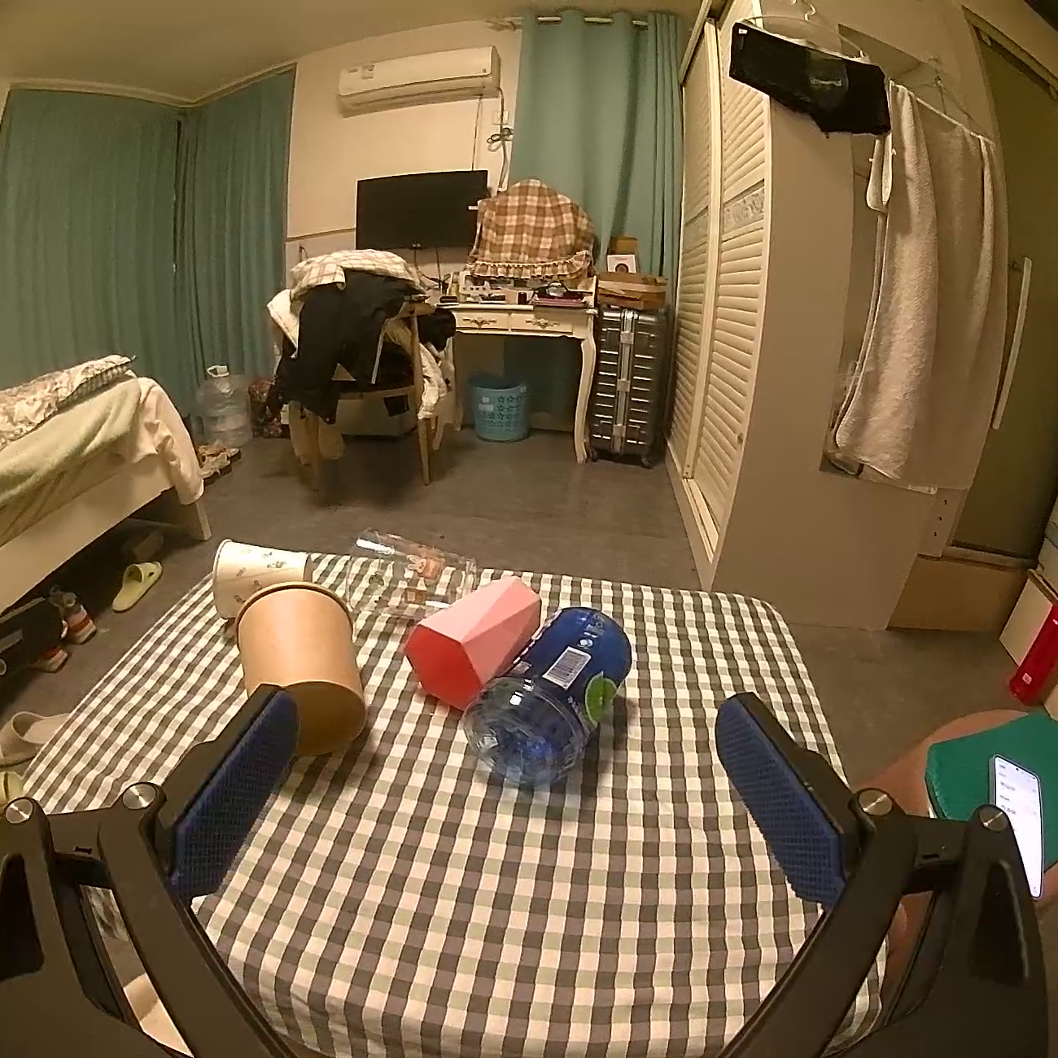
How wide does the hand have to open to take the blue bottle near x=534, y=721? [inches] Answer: Maybe 2.4 inches.
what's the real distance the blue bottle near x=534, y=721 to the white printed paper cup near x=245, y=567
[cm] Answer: My estimate is 27.9 centimetres.
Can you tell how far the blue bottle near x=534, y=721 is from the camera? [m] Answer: It's roughly 0.263 metres from the lens.
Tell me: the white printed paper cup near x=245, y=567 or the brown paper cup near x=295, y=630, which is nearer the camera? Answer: I'd say the brown paper cup.
